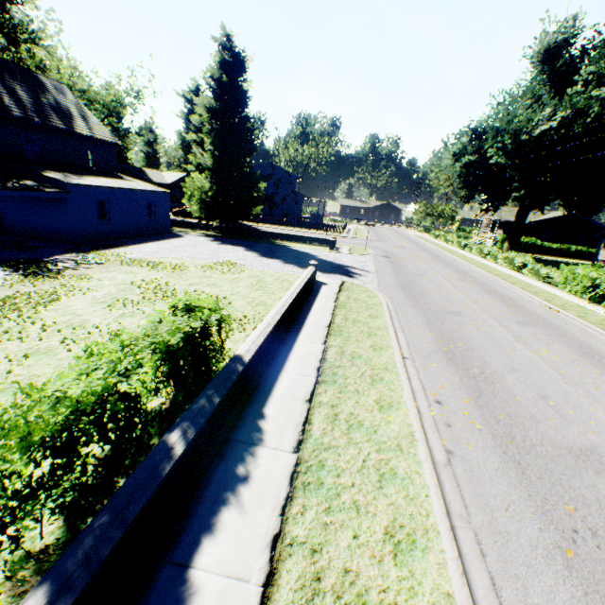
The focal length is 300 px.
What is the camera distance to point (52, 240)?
18.5 m

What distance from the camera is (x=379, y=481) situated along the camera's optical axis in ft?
14.4

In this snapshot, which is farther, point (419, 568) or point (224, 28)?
point (224, 28)

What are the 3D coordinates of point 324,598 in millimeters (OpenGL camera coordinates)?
(222, -2956, -3018)

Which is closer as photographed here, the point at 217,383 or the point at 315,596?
the point at 315,596

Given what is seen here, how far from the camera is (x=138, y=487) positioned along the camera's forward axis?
314 cm

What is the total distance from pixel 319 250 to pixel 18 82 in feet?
80.7

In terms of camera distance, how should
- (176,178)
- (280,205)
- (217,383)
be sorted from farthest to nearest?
(176,178) → (280,205) → (217,383)

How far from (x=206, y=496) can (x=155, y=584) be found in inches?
38.6

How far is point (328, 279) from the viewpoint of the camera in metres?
16.0

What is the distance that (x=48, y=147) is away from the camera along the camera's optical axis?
21.0 m

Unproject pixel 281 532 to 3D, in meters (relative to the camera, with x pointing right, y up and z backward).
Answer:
(-0.25, -2.72, -3.58)

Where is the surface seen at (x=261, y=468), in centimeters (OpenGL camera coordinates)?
(-60, -241, -440)

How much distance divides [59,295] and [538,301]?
22244mm

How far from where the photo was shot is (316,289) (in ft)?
45.4

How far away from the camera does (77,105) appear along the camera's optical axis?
25.5 meters

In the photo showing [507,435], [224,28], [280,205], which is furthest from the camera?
[280,205]

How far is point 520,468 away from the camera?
5059 millimetres

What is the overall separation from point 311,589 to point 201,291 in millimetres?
10533

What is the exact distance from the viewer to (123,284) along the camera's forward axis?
39.4ft

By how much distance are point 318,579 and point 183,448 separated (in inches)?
80.8

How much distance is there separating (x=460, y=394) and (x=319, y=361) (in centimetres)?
334
